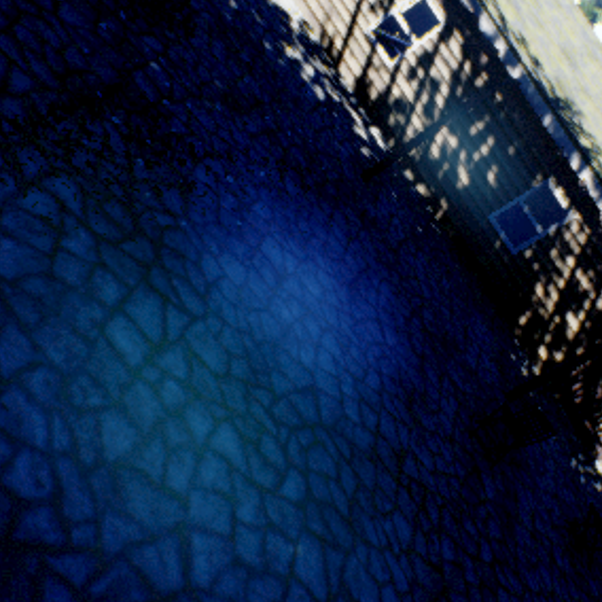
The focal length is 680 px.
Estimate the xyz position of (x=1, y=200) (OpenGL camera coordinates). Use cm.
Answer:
(-218, 78, -529)

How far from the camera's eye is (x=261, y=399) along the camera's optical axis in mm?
6548

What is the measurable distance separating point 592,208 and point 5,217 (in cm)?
1191

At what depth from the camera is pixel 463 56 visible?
1387cm

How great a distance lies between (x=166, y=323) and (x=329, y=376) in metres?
2.32

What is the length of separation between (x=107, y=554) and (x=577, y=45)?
1963 centimetres

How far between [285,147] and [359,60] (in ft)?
19.1

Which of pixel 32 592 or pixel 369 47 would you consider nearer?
pixel 32 592

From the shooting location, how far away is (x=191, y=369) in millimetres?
5996

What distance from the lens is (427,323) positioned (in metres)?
11.0

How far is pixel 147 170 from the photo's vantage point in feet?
22.8

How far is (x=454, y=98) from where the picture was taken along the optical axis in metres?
14.2

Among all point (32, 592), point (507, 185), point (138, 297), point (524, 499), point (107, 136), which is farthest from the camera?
point (507, 185)

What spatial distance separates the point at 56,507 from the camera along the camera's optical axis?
14.6ft

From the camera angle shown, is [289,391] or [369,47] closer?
[289,391]

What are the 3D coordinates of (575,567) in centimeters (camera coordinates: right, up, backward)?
(430, -408, -1065)

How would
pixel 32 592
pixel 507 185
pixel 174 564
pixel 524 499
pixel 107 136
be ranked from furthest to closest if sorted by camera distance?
pixel 507 185 > pixel 524 499 > pixel 107 136 > pixel 174 564 > pixel 32 592

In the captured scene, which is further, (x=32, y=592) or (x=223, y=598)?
(x=223, y=598)

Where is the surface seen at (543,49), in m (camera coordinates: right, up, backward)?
(6.04, 6.26, -15.65)

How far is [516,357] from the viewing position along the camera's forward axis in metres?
14.2

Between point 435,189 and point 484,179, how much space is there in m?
1.13

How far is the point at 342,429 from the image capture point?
738 cm

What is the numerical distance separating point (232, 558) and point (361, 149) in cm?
936
